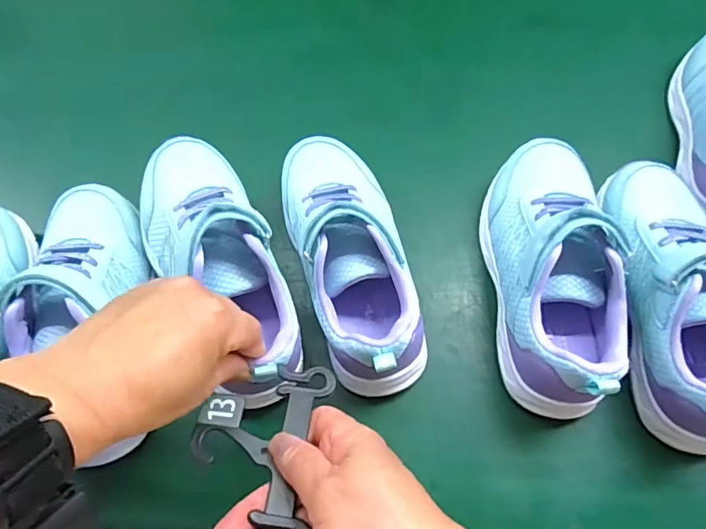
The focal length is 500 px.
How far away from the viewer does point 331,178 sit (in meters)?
0.391

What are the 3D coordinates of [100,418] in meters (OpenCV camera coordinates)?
(-0.105, 0.064, 0.209)

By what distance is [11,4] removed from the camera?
59.3cm

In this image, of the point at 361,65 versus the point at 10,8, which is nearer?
the point at 361,65

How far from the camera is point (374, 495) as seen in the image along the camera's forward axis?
8.49 inches

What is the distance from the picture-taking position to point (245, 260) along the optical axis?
0.355 m

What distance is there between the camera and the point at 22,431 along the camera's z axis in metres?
0.177

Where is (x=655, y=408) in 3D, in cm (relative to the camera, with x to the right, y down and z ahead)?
(20.3, 9.6, 33.8)

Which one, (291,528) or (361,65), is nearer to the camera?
(291,528)

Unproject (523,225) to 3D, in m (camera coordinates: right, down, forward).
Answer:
(0.124, -0.028, 0.365)

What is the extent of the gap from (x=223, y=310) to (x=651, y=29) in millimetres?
536

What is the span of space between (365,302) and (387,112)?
0.725 feet

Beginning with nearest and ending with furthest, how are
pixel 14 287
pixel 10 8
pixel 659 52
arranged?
1. pixel 14 287
2. pixel 659 52
3. pixel 10 8

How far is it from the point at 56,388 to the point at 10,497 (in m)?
0.040

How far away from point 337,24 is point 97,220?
32.8cm

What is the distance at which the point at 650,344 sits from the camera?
33.5 centimetres

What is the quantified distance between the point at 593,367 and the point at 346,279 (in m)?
0.162

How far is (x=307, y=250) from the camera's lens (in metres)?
0.336

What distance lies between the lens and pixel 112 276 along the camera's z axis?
0.361 meters

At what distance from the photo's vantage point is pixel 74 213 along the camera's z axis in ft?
1.277

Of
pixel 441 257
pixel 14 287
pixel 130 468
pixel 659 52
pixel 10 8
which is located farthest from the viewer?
pixel 10 8

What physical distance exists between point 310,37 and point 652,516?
0.526 m

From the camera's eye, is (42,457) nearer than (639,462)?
Yes
